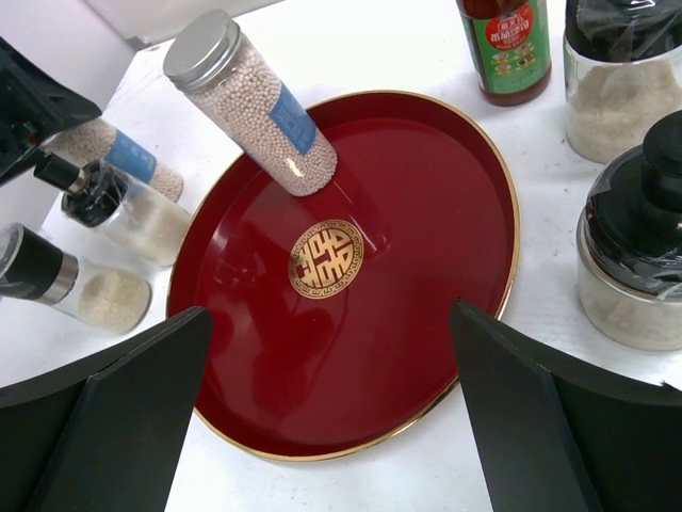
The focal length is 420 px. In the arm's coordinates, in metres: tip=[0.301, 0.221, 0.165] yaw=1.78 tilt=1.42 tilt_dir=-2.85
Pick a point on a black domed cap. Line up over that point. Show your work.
Black domed cap: at (662, 148)
Going straight down, the gripper lands at: (436, 388)
Offset right in the image: about 0.112 m
Offset up in the image: about 0.032 m
Image right, in the arm's axes = (cos(yaw), sin(yaw)) = (cos(1.78), sin(1.78)) = (-0.208, 0.978)
Image up, in the arm's axes = (-sin(yaw), cos(yaw)) = (-0.978, -0.208)
Move = offset right * image right + offset up * image up = 0.112 * (-0.208, 0.978) + 0.032 * (-0.978, -0.208) = (-0.055, 0.103) m
Target = tip + move = (0.301, 0.221) + (-0.055, 0.103) = (0.246, 0.324) m
Distance to move = sqrt((-0.055)^2 + 0.103^2) = 0.117 m
Lined up to begin with (within 0.02 m)? 0.117 >= 0.02, so no
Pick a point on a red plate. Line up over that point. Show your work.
Red plate: at (327, 288)
Going straight down, the gripper lands at: (436, 388)
Offset right in the image: about -0.078 m
Offset up in the image: about 0.087 m
Image right, in the arm's axes = (cos(yaw), sin(yaw)) = (cos(1.78), sin(1.78)) = (-0.208, 0.978)
Image up, in the arm's axes = (-sin(yaw), cos(yaw)) = (-0.978, -0.208)
Move = offset right * image right + offset up * image up = -0.078 * (-0.208, 0.978) + 0.087 * (-0.978, -0.208) = (-0.069, -0.094) m
Target = tip + move = (0.301, 0.221) + (-0.069, -0.094) = (0.232, 0.127) m
Distance to move = sqrt((-0.069)^2 + (-0.094)^2) = 0.117 m
Lined up to begin with (within 0.02 m)? 0.117 >= 0.02, so no
